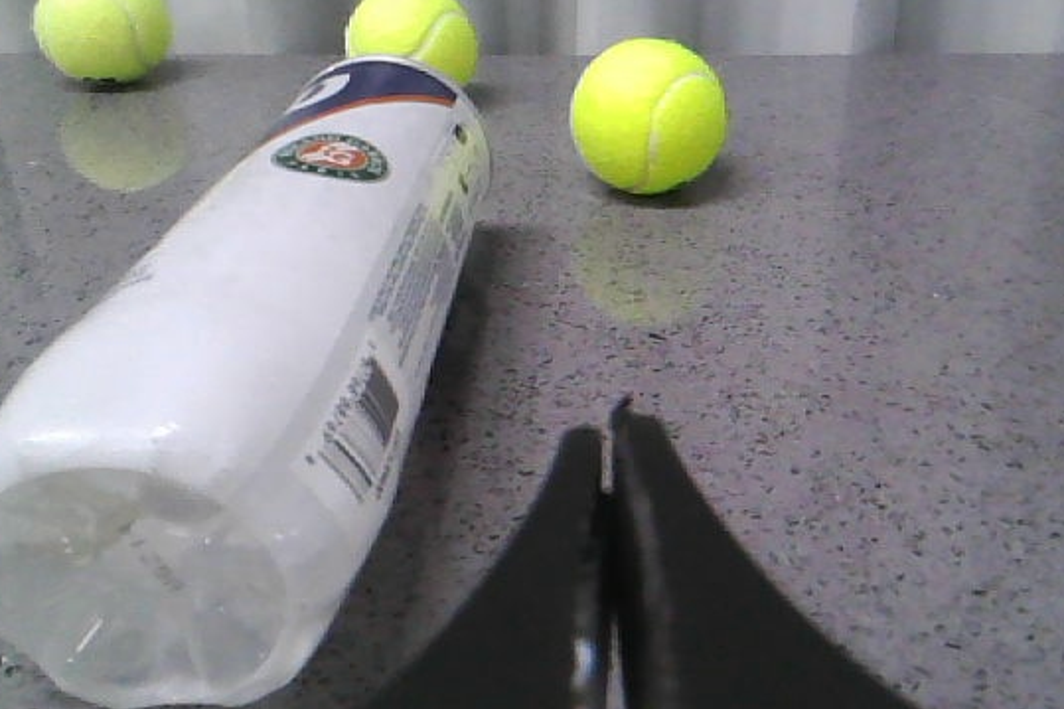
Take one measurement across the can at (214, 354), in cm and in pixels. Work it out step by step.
True size ≈ 6.7 cm
Edge pixels: (105, 296), (405, 456)
Apparent size = √((405 - 105)² + (456 - 296)²) = 340 px
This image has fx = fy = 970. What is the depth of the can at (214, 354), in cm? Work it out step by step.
Distance = focal length · true size / apparent size = 970 · 6.7 / 340 = 19.1 cm
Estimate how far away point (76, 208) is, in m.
0.404
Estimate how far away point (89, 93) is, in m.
0.557
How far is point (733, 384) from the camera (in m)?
0.291
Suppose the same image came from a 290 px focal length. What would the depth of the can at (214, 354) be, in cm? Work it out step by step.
Distance = focal length · true size / apparent size = 290 · 6.7 / 340 = 5.7 cm
